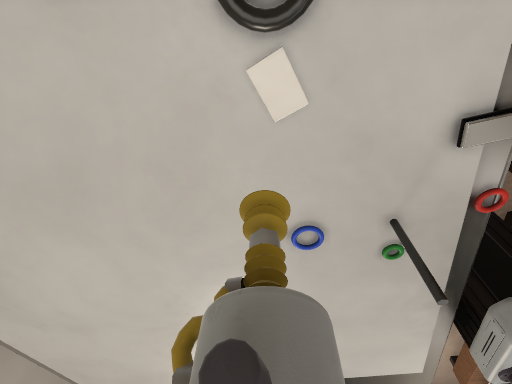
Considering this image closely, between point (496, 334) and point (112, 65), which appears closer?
point (112, 65)

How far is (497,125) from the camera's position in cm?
38.6

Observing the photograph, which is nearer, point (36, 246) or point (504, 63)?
point (504, 63)

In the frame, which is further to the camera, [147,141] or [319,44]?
[147,141]

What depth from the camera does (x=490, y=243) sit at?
3.061ft

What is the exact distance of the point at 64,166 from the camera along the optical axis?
470 mm

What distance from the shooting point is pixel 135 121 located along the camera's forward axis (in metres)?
0.417

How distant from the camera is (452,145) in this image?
0.429m

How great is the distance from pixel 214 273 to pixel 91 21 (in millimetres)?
543

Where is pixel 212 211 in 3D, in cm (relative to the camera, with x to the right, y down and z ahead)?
(-9.0, 4.0, 52.6)

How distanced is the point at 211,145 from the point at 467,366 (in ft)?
10.138

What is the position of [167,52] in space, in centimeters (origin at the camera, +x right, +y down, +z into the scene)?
(-12.4, -19.5, 35.7)

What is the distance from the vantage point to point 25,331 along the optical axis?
85.3cm

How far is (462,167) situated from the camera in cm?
45.3

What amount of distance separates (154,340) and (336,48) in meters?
0.988

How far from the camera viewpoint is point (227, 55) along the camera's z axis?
0.357 meters

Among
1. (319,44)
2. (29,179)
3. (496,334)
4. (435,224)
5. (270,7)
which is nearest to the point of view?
(270,7)

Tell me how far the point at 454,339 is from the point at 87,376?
115.22 inches

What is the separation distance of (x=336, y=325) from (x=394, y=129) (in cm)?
63.2

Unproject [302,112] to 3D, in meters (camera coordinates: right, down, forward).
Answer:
(0.073, -0.125, 0.402)

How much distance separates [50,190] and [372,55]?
61.6 centimetres

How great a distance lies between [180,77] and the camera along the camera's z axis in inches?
14.78

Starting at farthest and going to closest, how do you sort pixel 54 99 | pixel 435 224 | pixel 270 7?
pixel 435 224
pixel 54 99
pixel 270 7
